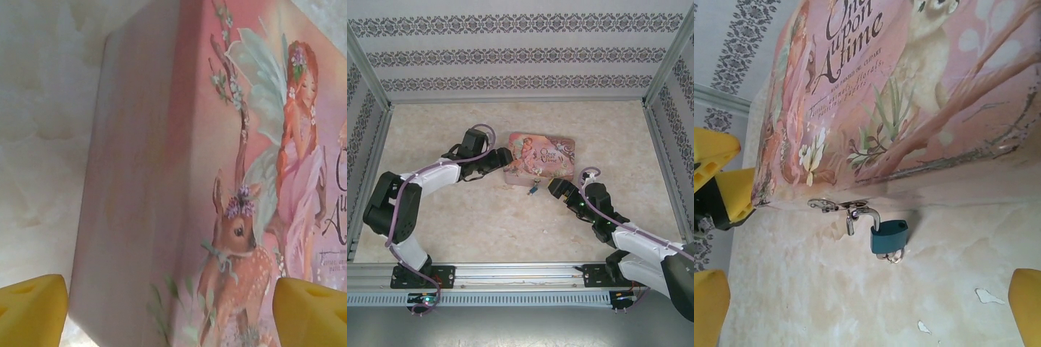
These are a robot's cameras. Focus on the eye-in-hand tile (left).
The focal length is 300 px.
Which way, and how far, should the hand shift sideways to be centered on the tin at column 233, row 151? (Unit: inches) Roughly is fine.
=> 1 inch to the right
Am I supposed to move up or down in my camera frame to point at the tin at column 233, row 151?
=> up
